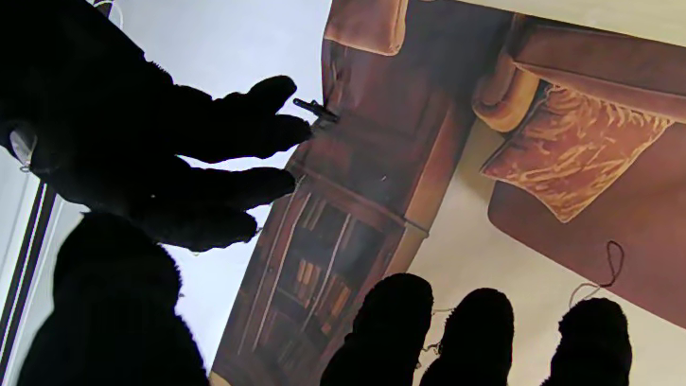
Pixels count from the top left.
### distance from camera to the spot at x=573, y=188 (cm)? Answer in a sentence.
I'd estimate 84.4 centimeters.

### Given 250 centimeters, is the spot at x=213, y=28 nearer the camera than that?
yes

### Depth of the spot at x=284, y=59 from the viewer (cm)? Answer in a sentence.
The depth is 108.1 centimeters.

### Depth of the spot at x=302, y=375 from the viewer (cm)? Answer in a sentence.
Its depth is about 97.0 centimeters.

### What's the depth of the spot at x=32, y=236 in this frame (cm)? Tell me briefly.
91.5 centimeters.

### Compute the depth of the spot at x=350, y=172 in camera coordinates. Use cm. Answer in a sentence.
That's 95.6 centimeters.

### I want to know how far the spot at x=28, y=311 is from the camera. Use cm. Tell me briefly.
About 93.9 centimeters.

